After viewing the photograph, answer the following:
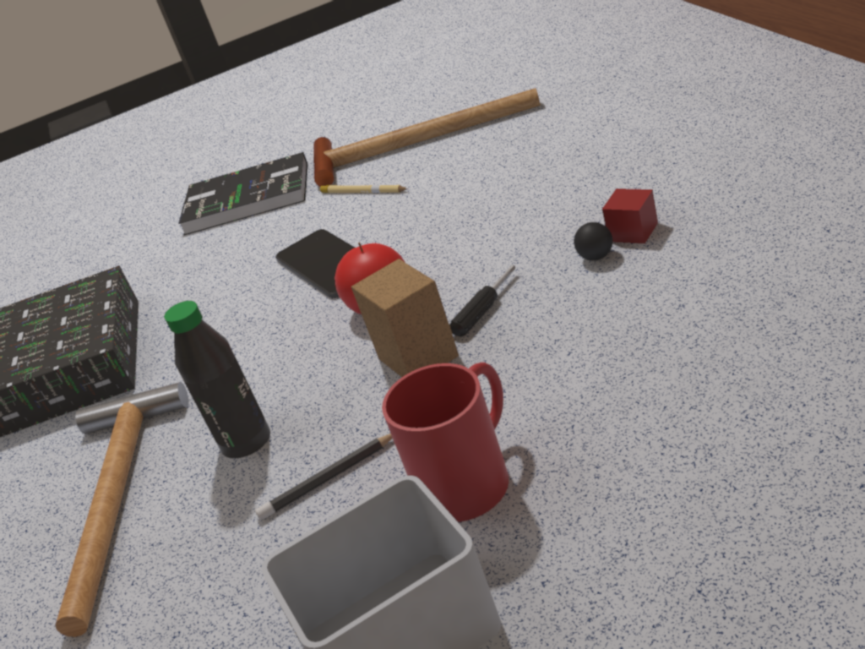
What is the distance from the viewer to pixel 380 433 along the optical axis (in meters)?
0.92

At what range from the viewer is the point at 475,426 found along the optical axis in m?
0.77

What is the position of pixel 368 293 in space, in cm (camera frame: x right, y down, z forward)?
(-5.9, -2.9, 94.3)

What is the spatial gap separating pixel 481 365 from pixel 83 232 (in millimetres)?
856

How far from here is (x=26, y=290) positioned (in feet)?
4.46

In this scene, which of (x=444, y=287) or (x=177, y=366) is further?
(x=444, y=287)

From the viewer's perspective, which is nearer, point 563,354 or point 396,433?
point 396,433

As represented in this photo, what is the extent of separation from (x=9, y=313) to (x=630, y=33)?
0.95m

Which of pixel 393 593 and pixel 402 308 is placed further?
pixel 402 308

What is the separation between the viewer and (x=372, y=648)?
2.147ft

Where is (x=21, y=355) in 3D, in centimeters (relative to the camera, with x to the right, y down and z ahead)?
(-44.4, 3.3, 110.1)

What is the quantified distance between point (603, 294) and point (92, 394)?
0.54 metres

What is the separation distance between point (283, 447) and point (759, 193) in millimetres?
557

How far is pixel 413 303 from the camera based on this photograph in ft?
3.04

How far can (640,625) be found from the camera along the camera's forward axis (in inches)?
26.87

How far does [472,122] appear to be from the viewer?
54.39 inches

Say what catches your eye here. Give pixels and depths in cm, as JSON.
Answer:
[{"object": "hammer", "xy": [415, 133], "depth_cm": 138.3}]

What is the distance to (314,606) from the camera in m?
0.74
